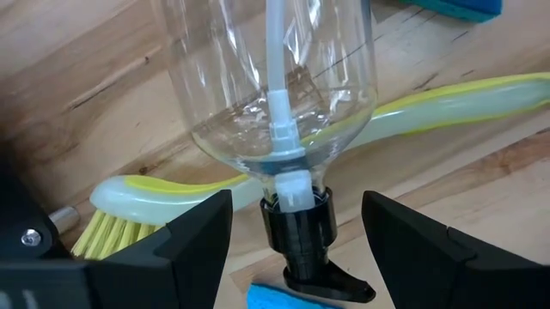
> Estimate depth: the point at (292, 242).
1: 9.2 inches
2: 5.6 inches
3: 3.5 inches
3: 3.5 inches
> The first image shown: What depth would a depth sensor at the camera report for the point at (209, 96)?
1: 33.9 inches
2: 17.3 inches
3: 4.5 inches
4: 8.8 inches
3: 4.5 inches
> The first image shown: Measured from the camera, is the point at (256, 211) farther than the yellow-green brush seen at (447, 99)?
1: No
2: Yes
2: Yes
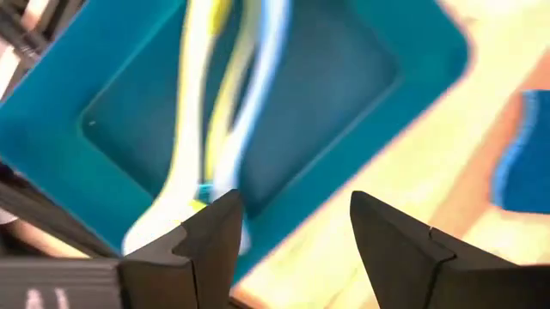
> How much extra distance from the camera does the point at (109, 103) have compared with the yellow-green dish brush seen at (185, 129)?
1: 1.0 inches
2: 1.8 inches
2: 1.8 inches
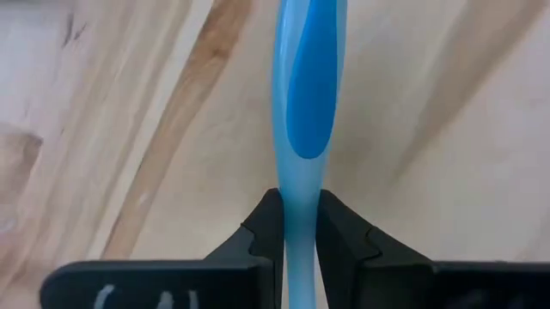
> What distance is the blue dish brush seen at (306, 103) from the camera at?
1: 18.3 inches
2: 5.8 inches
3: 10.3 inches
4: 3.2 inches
4: 3.2 inches
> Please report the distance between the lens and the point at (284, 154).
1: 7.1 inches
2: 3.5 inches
2: 3.5 inches
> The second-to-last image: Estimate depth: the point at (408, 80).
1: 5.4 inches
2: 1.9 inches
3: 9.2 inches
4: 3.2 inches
3: 9.2 inches
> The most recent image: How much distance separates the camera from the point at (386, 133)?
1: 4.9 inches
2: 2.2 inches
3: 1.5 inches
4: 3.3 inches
1: 4.9 inches
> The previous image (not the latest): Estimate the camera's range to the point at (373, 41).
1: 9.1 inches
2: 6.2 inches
1: 9.1 inches
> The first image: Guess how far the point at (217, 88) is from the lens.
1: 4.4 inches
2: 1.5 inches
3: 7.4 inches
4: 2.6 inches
1: 4.4 inches
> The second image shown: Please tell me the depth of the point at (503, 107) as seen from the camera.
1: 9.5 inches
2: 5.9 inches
1: 9.5 inches
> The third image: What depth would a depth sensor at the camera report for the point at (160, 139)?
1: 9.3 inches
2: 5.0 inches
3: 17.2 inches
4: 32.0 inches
2: 5.0 inches
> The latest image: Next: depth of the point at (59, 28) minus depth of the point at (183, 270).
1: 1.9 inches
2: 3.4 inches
2: 3.4 inches
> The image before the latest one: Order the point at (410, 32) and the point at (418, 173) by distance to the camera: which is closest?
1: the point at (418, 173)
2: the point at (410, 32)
2: the point at (410, 32)
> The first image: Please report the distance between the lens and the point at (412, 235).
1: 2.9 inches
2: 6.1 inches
1: 2.9 inches
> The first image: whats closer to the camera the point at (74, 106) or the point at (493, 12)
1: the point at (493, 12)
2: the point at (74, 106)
1: the point at (493, 12)
